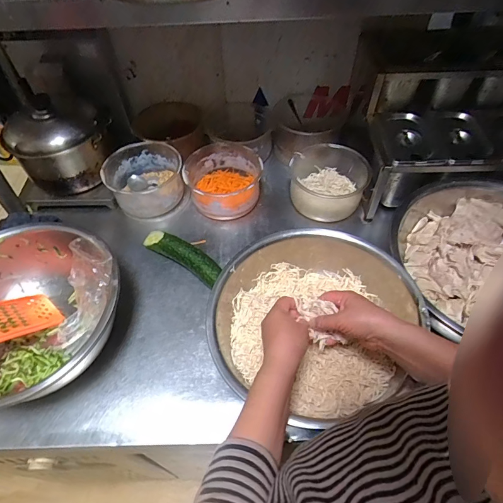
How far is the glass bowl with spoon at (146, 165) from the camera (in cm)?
86.6
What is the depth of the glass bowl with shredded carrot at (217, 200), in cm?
86.4
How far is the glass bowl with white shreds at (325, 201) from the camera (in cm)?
85.7
